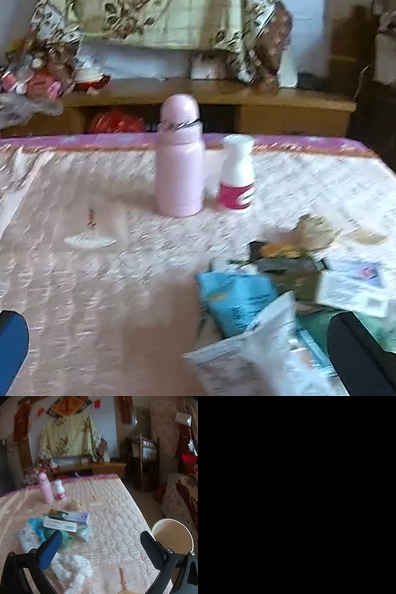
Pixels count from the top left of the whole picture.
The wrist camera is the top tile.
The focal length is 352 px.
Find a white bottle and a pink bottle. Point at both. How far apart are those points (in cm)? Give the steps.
White bottle: at (237, 176), depth ≈ 48.2 cm
Pink bottle: at (180, 163), depth ≈ 46.1 cm
Offset in the image plane ≈ 8.1 cm
Depth offset = 48.2 − 46.1 = 2.1 cm
Distance = √(offset in the image plane² + depth offset²) = √(8.1² + 2.1²) = 8.4 cm
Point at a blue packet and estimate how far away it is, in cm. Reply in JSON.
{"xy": [233, 301], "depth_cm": 27.2}
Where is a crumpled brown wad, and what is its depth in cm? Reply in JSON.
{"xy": [313, 230], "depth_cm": 41.1}
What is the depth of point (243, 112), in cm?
145.7
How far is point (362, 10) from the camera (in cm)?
142.4
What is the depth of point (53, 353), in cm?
29.7
